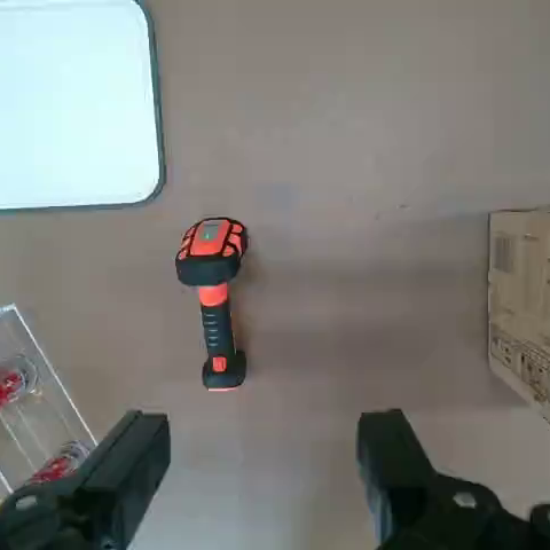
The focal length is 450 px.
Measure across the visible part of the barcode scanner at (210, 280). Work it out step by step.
Physical size: about 20.0 cm
Opposite edges: (209, 388), (212, 218)
Size in pixels = sqrt((212 - 209)^2 + (388 - 218)^2) = 170 px
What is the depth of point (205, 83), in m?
0.52
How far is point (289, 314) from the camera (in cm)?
56.5
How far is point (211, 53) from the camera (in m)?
0.52
